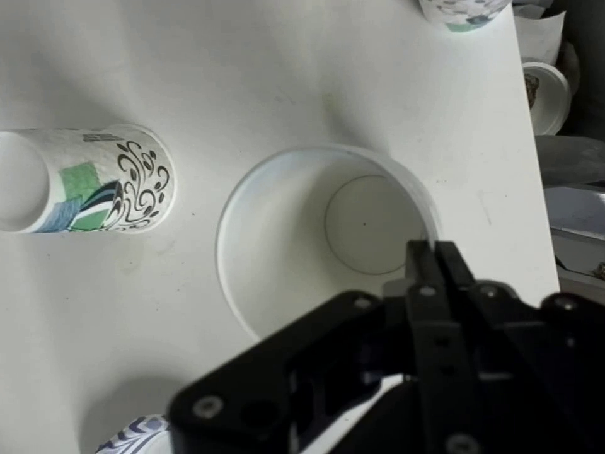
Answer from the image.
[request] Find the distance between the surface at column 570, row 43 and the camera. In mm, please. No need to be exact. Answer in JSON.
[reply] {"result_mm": 739}
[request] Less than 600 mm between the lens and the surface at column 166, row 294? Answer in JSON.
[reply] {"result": true}
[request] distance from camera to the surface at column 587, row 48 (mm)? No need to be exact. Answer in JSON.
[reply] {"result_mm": 703}
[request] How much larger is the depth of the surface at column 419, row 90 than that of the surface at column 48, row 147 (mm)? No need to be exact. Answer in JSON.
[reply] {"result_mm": 45}
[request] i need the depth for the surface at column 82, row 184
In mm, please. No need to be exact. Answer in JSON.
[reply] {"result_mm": 298}
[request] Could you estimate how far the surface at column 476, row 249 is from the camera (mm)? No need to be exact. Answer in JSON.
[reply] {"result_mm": 333}
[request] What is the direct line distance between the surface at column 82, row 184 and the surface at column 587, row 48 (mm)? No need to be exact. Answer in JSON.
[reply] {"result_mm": 760}
